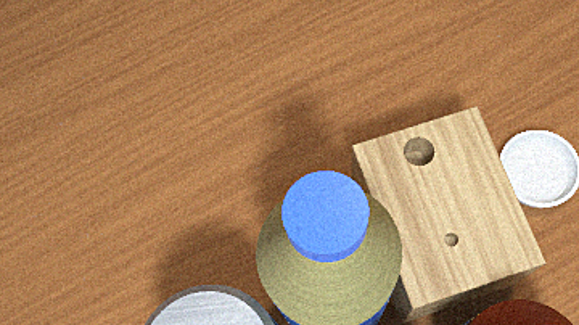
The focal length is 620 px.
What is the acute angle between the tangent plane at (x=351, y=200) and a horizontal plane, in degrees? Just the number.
0
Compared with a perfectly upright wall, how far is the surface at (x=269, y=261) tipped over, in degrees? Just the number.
26
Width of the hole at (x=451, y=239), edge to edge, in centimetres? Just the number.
0.8
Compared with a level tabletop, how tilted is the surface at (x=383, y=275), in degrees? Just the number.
64
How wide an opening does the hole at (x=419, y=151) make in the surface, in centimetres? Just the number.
1.8
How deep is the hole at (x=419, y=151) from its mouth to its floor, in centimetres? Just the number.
2.2
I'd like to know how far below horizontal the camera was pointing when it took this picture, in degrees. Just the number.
68
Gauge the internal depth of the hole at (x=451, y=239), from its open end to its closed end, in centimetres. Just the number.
0.8
